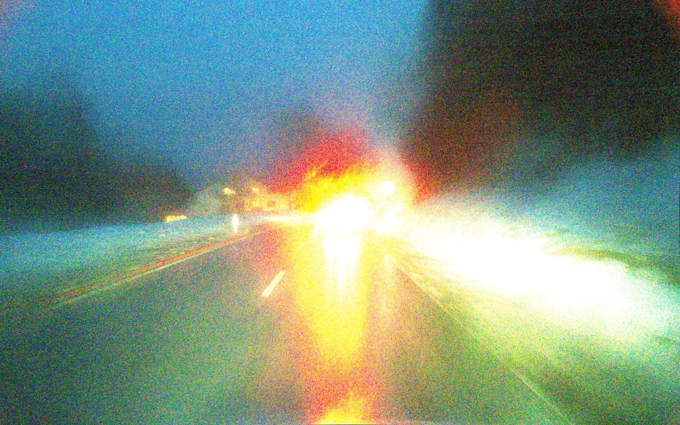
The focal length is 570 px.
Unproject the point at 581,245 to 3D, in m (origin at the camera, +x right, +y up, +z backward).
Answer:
(4.04, -0.60, -9.77)

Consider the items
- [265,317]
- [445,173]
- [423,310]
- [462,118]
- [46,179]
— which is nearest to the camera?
[265,317]

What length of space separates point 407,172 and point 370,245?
14.2 feet

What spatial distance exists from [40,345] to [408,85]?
3377 centimetres

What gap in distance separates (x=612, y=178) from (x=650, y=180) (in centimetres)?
166

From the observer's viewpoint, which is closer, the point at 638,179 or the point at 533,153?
the point at 638,179

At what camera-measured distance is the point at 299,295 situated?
32.8 ft

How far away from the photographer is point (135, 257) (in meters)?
14.8

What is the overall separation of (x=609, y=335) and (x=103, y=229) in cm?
2034

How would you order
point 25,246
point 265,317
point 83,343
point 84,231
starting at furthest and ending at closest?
point 84,231 → point 25,246 → point 265,317 → point 83,343

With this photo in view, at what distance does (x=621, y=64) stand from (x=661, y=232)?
816 cm

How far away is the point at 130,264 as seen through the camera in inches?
535

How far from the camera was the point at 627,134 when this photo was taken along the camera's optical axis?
39.1ft

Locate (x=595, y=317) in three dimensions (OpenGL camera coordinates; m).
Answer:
(3.18, -1.32, -7.27)

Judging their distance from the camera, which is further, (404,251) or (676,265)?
(404,251)

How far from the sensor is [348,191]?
31.4 m

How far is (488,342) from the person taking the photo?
6762mm

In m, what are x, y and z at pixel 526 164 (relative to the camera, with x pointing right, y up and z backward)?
(6.23, 1.47, -19.67)

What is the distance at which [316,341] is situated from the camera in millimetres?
6689

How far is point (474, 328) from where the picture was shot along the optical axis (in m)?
7.66

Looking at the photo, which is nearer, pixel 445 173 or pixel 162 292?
pixel 162 292

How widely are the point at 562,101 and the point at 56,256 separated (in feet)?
46.6

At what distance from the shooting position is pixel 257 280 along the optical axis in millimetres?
12046
